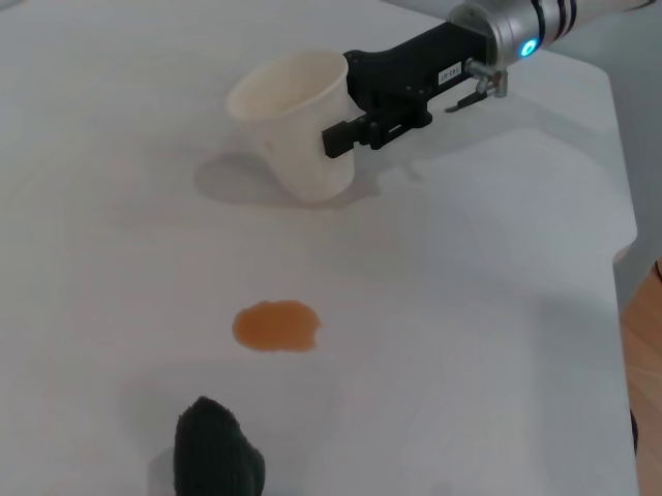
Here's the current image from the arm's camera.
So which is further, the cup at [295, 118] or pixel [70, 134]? pixel [70, 134]
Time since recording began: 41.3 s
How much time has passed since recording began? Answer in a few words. 41.3 s
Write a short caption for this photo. Robot gripper holding a cup near an orange spill
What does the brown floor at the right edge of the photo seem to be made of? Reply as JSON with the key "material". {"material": "wood"}
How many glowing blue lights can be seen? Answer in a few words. One
